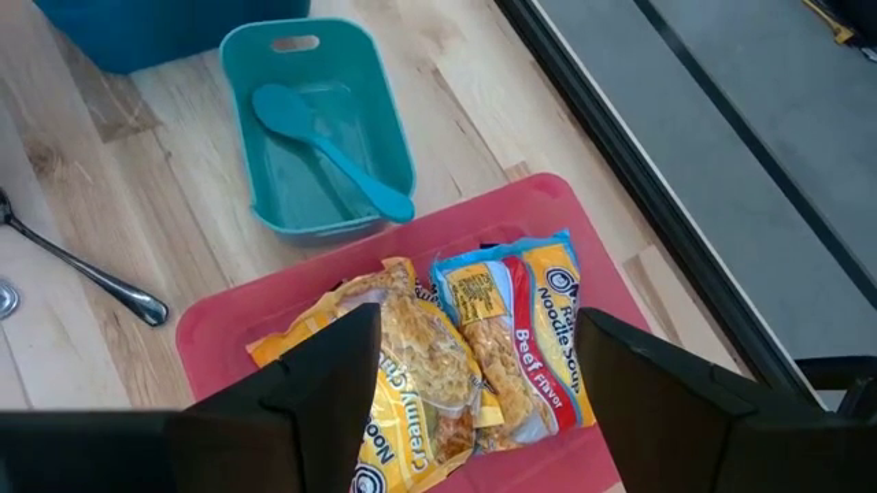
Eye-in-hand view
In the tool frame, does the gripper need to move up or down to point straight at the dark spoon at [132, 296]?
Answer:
down
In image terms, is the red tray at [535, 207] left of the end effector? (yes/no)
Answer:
no
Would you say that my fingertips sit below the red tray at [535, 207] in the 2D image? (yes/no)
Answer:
yes
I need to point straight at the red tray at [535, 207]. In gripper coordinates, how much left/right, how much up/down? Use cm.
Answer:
right 5.9 centimetres, then down 3.1 centimetres
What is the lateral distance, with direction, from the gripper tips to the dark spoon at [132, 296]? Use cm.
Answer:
left 20.8 centimetres
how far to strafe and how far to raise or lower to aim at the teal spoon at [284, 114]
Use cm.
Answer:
left 12.9 centimetres, then up 3.3 centimetres
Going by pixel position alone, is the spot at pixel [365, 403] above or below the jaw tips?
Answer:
below
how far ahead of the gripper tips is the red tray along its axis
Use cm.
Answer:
approx. 22.0 centimetres
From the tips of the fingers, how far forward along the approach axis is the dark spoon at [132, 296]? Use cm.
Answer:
approx. 15.9 centimetres
